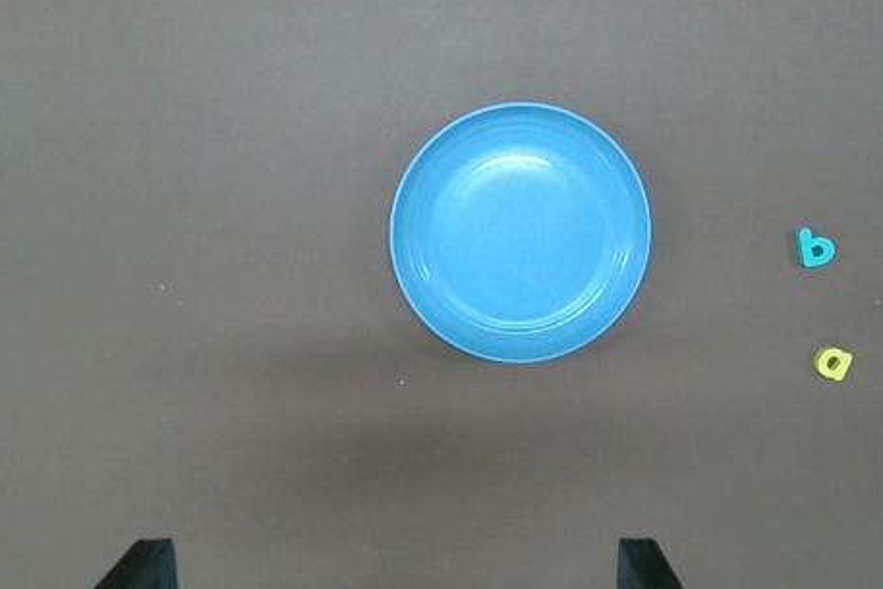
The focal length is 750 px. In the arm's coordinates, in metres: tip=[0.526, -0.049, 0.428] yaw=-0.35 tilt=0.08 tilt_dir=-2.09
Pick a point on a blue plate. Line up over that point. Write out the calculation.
Blue plate: pixel (520, 224)
Where the gripper would land: (441, 260)
Gap right in the image ≈ 0.062 m
Gap up in the image ≈ 0.026 m
Image right, in the arm's axes = (cos(yaw), sin(yaw)) = (cos(-0.35), sin(-0.35)) = (0.939, -0.343)
Image up, in the arm's axes = (-sin(yaw), cos(yaw)) = (0.343, 0.939)
Move = gap right × image right + gap up × image up = 0.062 × (0.939, -0.343) + 0.026 × (0.343, 0.939) = (0.067, 0.003) m
New position = tip + move = (0.526, -0.049) + (0.067, 0.003) = (0.593, -0.046) m
Distance to move = √(0.067² + 0.003²) = 0.067 m
Lined up to begin with (within 0.02 m)? 0.067 ≥ 0.02, so no
